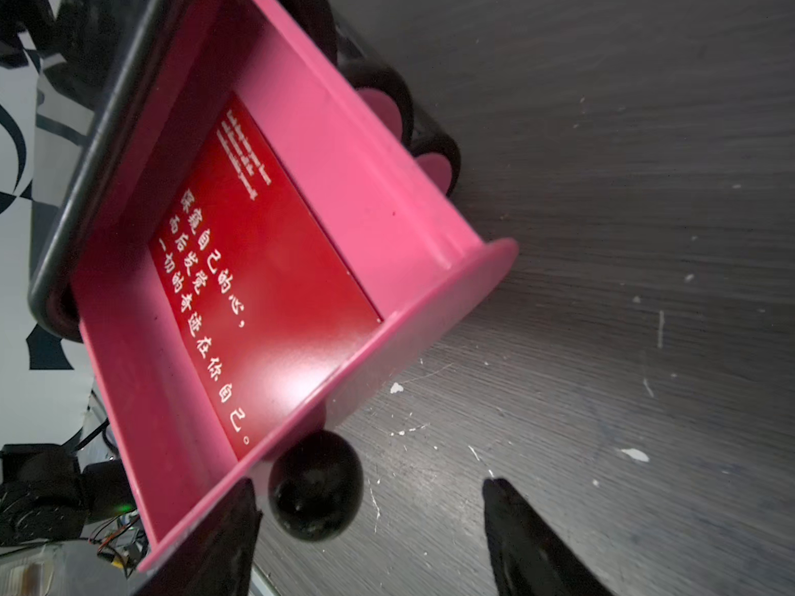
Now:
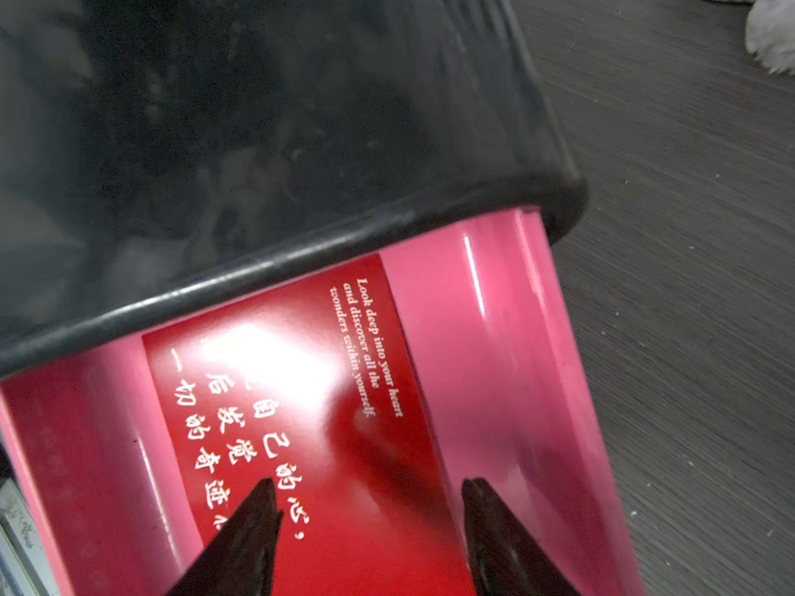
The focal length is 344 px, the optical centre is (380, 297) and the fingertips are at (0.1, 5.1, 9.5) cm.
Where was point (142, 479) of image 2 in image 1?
[162, 343]
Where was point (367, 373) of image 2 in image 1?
[245, 168]
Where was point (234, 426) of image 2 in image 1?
[193, 265]
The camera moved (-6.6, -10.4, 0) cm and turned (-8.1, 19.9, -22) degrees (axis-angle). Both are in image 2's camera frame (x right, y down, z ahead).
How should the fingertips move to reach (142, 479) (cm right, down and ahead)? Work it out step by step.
Same point in image 1: (162, 343)
Lens distortion: small
Without the rotation = (162, 343) rotated by (8.1, -19.9, 22) degrees = (-57, 156)
Disparity in y = 156 - 479 = -323 px
Pixels from centre = 156 - 297 = -141 px
Depth = (focal length × move down - pixels from centre × move ahead) / disparity = (344 × (-10.4) - (-141) × 0) / (-323) = (-3577.6 - 0) / (-323) = -3577.6 / (-323) = 11.1 cm
Right of the camera ≈ -7.7 cm
Down from the camera ≈ 5.5 cm
Offset = (right, down, depth) - fingertips = (-7.7, 5.5, 11.1) - (0.1, 5.1, 9.5) = (-7.8, 0.4, 1.6) cm
Between the fingers? no
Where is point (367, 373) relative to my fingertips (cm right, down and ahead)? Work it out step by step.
Same point in image 1: (245, 168)
Lens distortion: small
Without the rotation = (245, 168) rotated by (8.1, -19.9, 22) degrees = (155, -8)
Disparity in y = -8 - 373 = -381 px
Pixels from centre = -8 - 297 = -305 px
Depth = (focal length × move down - pixels from centre × move ahead) / disparity = (344 × (-10.4) - (-305) × 0) / (-381) = (-3577.6 - 0) / (-381) = -3577.6 / (-381) = 9.4 cm
Right of the camera ≈ -0.4 cm
Down from the camera ≈ 1.9 cm
Offset = (right, down, depth) - fingertips = (-0.4, 1.9, 9.4) - (0.1, 5.1, 9.5) = (-0.5, -3.2, -0.1) cm
Between the fingers? no
